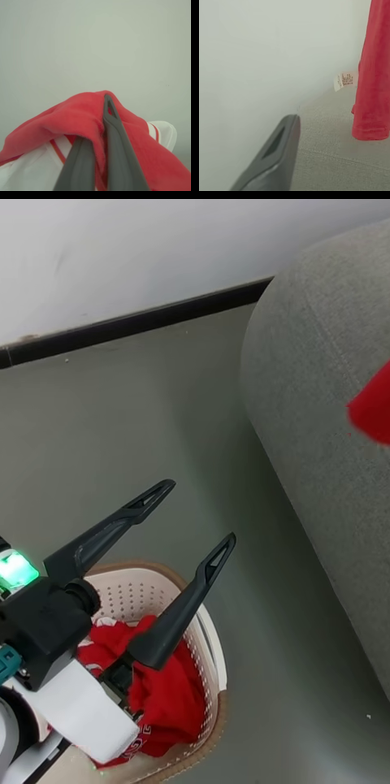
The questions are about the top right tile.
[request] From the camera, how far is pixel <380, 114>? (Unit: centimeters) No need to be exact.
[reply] Pixel <380, 114> appears at a camera distance of 31 cm.
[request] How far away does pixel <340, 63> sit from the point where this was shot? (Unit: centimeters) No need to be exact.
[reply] From where the picture was taken, pixel <340, 63> is about 123 cm away.
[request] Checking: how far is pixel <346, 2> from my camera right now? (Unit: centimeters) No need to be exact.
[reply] Pixel <346, 2> appears at a camera distance of 121 cm.
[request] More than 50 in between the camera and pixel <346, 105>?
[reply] No
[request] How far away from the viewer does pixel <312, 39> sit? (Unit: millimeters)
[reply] In camera coordinates, pixel <312, 39> has a depth of 1051 mm.
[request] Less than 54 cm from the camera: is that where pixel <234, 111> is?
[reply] No
